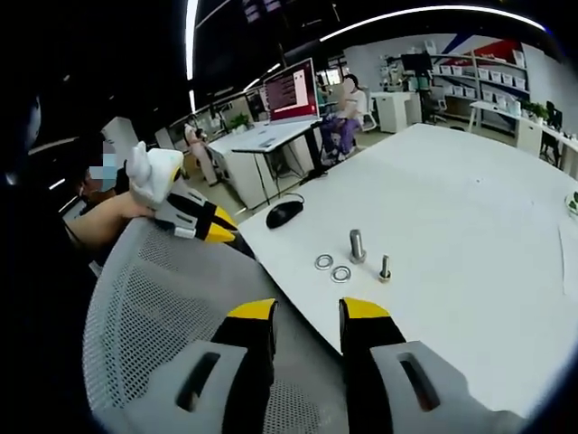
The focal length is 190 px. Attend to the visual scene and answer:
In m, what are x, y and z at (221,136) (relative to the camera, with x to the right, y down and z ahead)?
(-1.593, -1.664, 3.448)

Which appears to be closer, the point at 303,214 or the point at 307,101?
the point at 303,214

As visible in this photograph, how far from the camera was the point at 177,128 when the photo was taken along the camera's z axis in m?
3.732

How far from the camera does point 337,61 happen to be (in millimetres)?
3411

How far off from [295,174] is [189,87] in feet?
12.668

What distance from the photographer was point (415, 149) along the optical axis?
2.002 feet

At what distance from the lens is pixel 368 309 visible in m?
0.088

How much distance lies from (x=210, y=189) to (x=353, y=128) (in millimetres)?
2612

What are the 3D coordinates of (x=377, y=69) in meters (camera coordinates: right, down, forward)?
(1.691, -3.184, 2.937)

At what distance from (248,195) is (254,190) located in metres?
0.082

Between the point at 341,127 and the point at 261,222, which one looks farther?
the point at 341,127

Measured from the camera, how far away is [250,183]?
193.2 centimetres

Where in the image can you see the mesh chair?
(163, 298)

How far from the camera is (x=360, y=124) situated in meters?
1.867

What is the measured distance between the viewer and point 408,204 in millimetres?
404

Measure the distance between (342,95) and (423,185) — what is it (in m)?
2.020

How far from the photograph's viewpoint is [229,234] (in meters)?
0.280

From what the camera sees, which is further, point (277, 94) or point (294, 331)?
point (277, 94)
